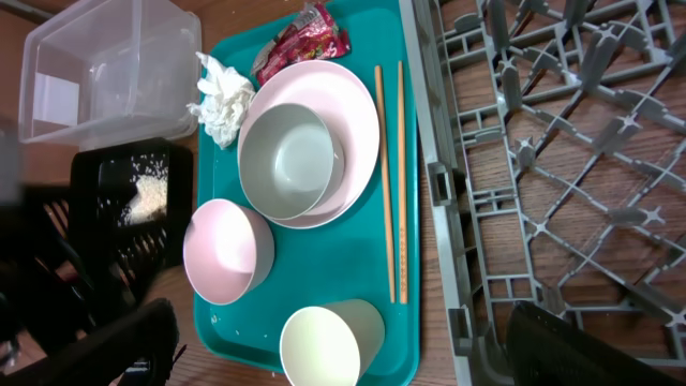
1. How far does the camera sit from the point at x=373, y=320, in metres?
I'd estimate 0.321 metres.
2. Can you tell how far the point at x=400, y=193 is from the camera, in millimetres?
Close to 340 millimetres.
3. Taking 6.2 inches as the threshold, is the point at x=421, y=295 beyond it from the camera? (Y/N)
Y
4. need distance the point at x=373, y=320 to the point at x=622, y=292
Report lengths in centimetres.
Roughly 19.4 centimetres in a straight line.
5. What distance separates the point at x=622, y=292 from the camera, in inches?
Somewhere near 9.9 inches.
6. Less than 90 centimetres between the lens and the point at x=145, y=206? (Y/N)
Y
